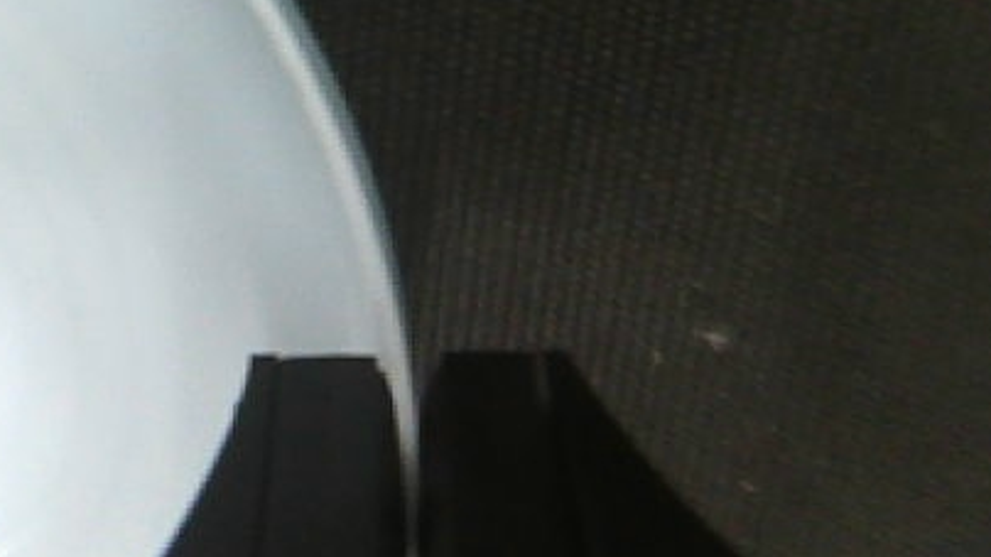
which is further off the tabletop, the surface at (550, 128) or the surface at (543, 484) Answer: the surface at (543, 484)
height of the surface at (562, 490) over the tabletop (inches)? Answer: ~2.4 inches
